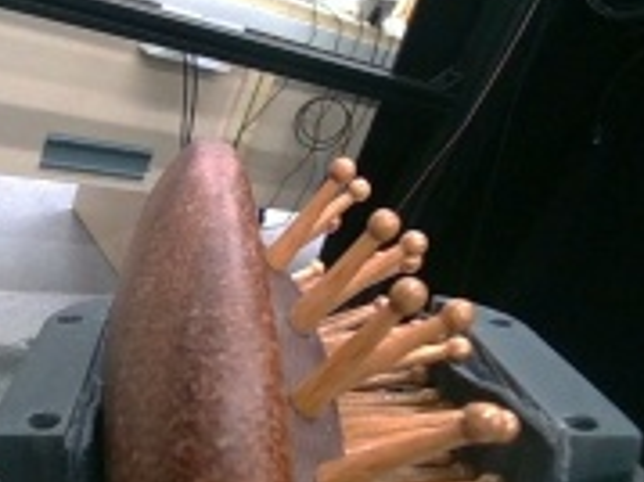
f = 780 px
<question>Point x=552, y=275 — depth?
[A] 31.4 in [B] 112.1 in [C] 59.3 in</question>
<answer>C</answer>
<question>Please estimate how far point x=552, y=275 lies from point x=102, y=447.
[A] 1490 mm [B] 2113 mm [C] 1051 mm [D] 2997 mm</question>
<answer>A</answer>
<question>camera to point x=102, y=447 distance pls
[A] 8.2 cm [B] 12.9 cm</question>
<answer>A</answer>
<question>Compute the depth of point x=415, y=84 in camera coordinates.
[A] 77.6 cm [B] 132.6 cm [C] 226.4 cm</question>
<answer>B</answer>
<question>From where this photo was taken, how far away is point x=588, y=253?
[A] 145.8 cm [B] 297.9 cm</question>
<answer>A</answer>
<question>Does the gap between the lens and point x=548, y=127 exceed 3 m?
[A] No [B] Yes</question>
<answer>A</answer>
